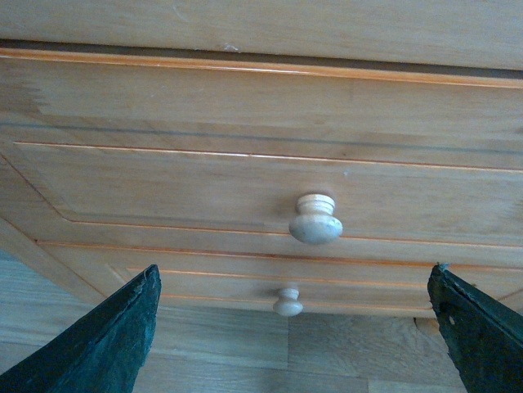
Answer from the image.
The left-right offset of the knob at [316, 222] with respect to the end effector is 1.6 cm to the right.
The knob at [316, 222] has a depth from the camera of 14.2 cm.
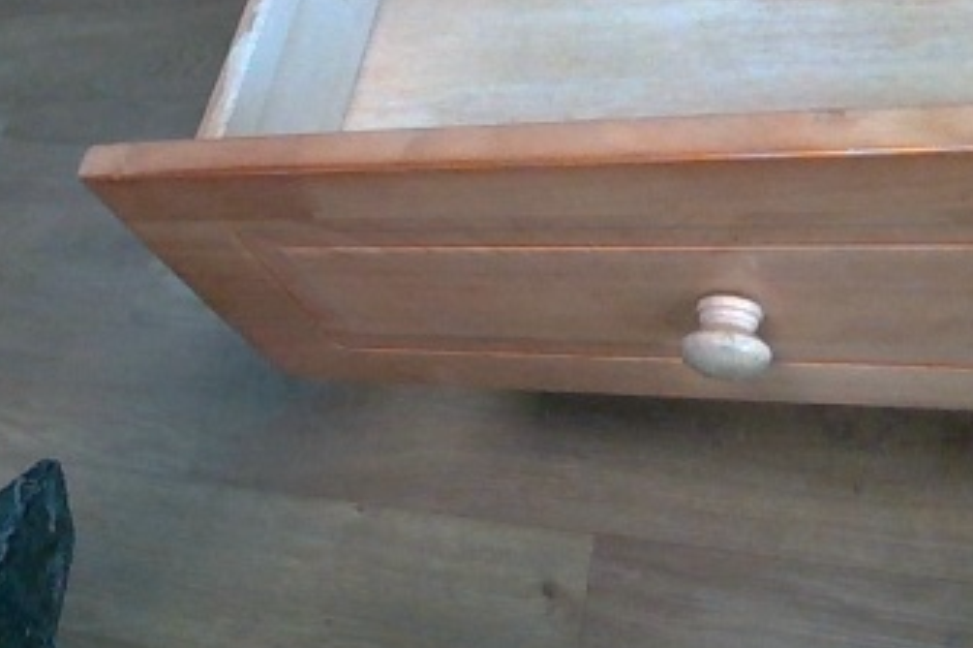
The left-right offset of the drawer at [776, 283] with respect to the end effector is 8.6 cm to the right.
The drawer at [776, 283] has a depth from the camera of 31.5 cm.
